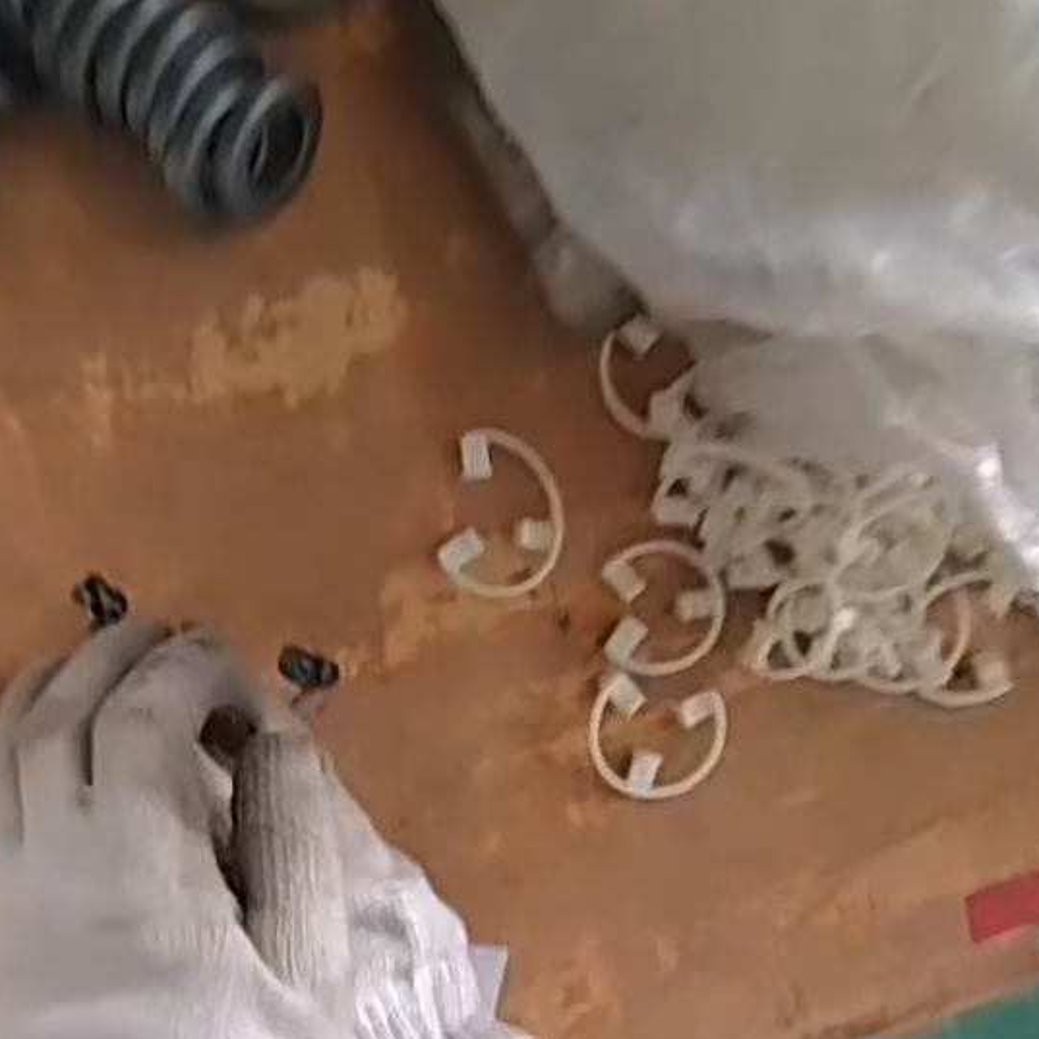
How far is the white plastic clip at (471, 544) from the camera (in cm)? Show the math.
Endpoints: (498, 428), (498, 601)
Actual size ≈ 5.5 cm
Size in the image = 601 - 428 = 173 px
Focal length ≈ 1330 px
Depth = focal length * actual size / size in the image = 1330 * 5.5 / 173 = 42.3 cm
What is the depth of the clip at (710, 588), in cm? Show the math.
Endpoints: (663, 537), (663, 677)
Actual size ≈ 4.5 cm
Size in the image = 677 - 537 = 140 px
Depth = focal length * actual size / size in the image = 1330 * 4.5 / 140 = 42.8 cm
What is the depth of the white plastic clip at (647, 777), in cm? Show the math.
Endpoints: (587, 734), (728, 734)
Actual size ≈ 4.6 cm
Size in the image = 728 - 587 = 141 px
Depth = focal length * actual size / size in the image = 1330 * 4.6 / 141 = 43.4 cm
